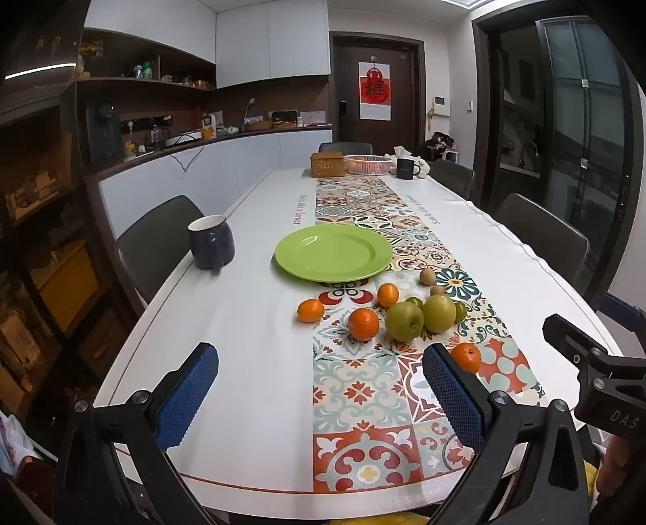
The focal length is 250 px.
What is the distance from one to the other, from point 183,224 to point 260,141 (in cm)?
169.1

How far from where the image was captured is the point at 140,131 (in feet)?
3.71

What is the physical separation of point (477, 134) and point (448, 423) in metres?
2.27

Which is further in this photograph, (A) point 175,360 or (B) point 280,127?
(B) point 280,127

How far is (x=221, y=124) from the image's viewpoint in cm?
203.2

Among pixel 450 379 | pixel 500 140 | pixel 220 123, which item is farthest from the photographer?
pixel 220 123

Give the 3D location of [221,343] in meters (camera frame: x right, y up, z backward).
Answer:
(-0.131, -0.091, -0.302)

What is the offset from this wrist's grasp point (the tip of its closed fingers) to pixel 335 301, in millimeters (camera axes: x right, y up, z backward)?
(23, -5, -237)

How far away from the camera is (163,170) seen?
1.00 m

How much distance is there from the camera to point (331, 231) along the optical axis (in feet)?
1.76

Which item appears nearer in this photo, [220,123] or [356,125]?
[220,123]

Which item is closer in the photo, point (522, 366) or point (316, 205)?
point (522, 366)

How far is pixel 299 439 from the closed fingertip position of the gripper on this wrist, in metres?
0.14

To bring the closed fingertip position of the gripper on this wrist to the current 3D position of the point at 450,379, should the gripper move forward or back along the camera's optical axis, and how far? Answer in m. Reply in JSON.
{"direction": "back", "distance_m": 0.051}

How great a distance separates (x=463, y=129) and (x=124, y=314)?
2.91m

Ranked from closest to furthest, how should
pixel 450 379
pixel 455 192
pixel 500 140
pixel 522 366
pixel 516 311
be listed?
pixel 450 379 → pixel 522 366 → pixel 516 311 → pixel 455 192 → pixel 500 140

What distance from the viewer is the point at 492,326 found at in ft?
0.98

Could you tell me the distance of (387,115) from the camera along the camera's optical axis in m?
2.17

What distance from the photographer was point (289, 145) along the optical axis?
195.5cm

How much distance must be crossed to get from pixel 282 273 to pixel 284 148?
1.91 metres

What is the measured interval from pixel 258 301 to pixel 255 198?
1.960 ft

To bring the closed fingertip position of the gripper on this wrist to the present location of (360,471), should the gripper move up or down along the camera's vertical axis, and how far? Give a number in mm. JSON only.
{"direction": "down", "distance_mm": 140}

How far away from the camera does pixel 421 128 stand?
2076 millimetres

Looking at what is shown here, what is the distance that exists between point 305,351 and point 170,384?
0.23m

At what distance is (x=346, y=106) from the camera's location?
2.13m

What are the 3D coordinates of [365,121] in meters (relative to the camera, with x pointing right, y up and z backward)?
(0.475, 1.605, -2.218)

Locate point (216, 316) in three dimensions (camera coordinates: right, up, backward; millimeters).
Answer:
(-154, -63, -344)
